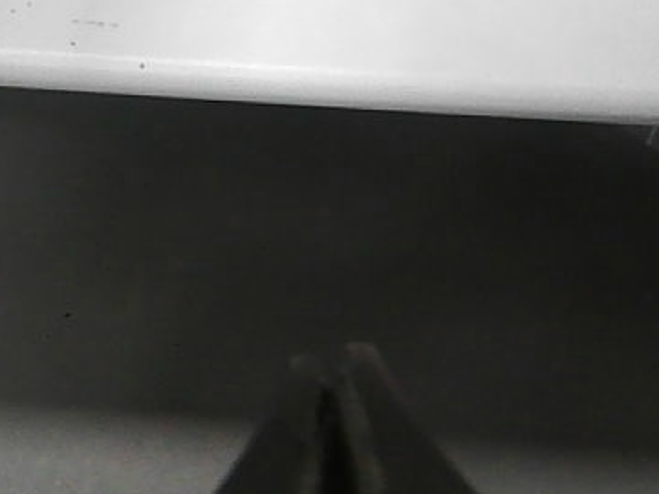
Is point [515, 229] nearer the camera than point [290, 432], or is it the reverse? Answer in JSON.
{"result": "point [290, 432]"}
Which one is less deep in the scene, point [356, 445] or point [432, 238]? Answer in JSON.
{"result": "point [356, 445]"}
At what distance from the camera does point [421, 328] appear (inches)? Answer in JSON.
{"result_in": 44}
